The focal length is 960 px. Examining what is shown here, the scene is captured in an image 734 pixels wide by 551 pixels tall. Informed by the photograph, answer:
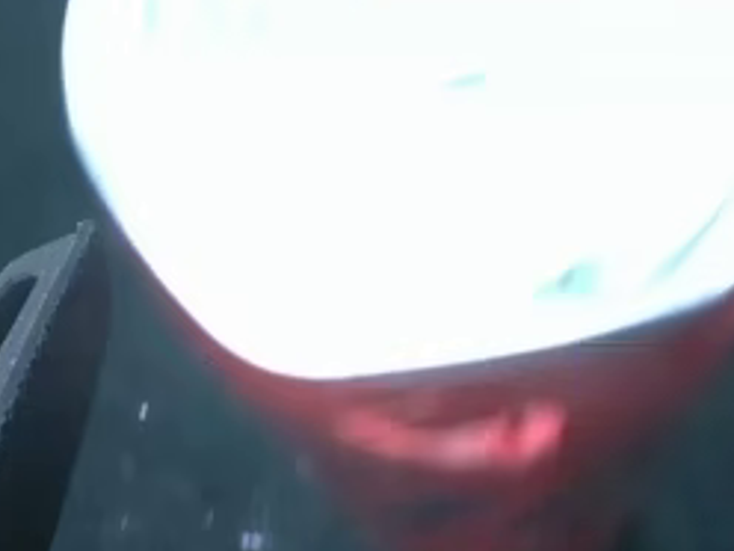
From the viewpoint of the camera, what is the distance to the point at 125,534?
204 mm

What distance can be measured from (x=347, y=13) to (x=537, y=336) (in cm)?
3.1

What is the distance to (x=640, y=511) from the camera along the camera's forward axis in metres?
0.19

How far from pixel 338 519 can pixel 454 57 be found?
0.457 ft

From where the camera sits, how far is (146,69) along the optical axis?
7.7 cm

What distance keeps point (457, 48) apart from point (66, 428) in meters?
0.07

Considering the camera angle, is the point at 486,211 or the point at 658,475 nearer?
the point at 486,211

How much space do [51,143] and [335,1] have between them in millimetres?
189

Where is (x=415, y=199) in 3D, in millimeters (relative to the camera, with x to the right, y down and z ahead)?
(4, -6, 72)

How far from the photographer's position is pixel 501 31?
3.03 inches

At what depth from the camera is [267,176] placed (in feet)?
0.24

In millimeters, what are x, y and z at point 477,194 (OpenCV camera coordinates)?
(8, -6, 72)

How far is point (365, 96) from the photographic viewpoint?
0.08m

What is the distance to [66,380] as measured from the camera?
0.11 m

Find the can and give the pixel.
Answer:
[451,217]

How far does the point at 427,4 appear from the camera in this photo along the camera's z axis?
7.9 cm
